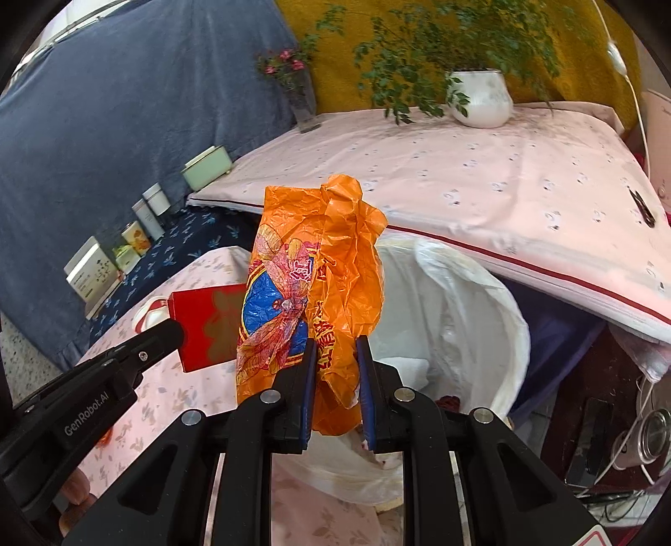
**Question:** The spot at pixel [197, 380] — depth? Use centimetres. Leave out the unit.
**Answer:** 25.6

**Question:** Does the camera see the spot at pixel [371, 502] from a shorter distance than the spot at pixel [309, 412]?
**Answer:** no

**Question:** Does the spot at pixel [354, 121] or the spot at pixel [526, 215] sit farther from the camera?
**Answer:** spot at pixel [354, 121]

**Question:** Who is nearer to the camera, the spot at pixel [323, 168] or the spot at pixel [396, 360]?
**Answer:** spot at pixel [396, 360]

**Question:** Please compute the straight-line distance between the spot at pixel [371, 502] and the spot at pixel [197, 380]. Use centimetres. Leave out the unit.
**Answer:** 23.0

**Question:** How far apart are the spot at pixel [396, 360] and the spot at pixel [526, 215] in real space, point to point? Use centimetres. Leave out the unit.
**Answer:** 28.0

